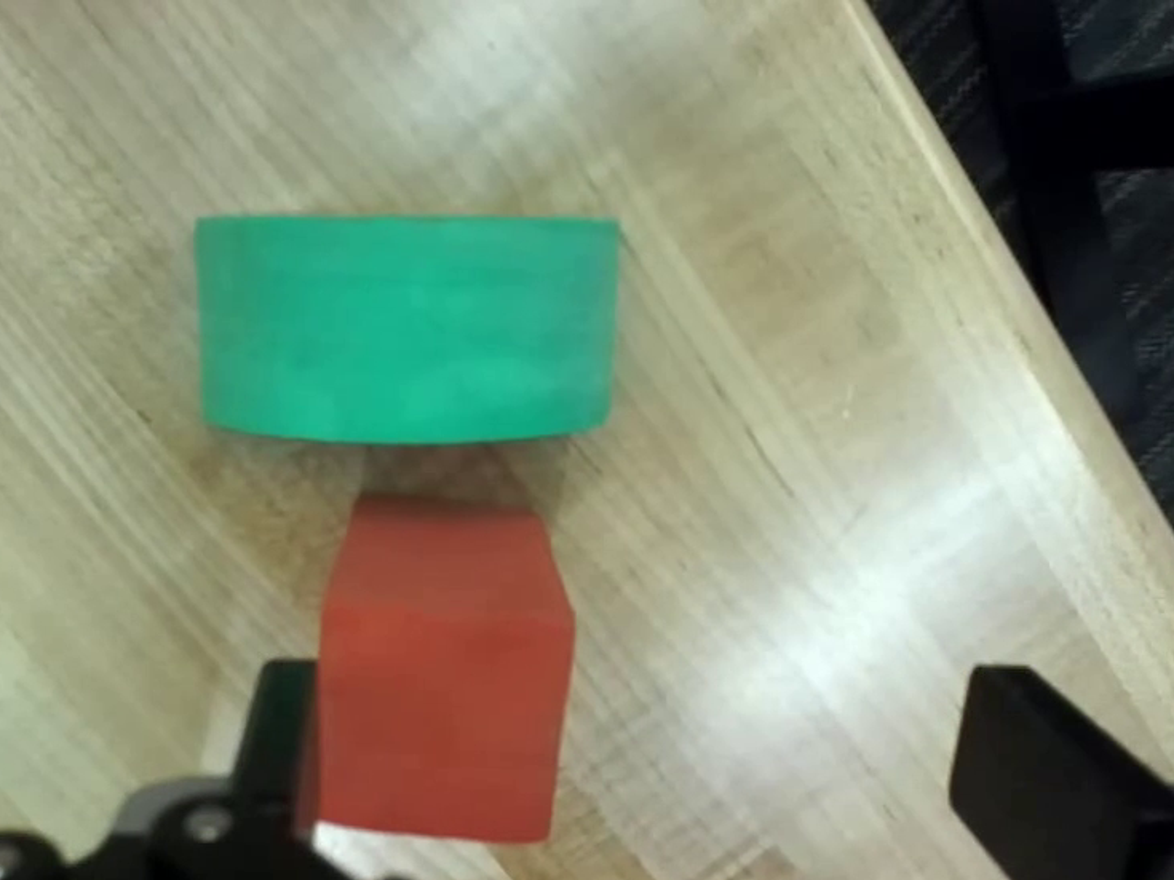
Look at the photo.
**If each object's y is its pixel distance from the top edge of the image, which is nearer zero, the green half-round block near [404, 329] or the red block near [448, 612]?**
the green half-round block

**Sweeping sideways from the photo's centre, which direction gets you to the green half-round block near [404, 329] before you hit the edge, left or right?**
left

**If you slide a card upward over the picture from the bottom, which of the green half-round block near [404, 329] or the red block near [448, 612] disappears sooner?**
the red block

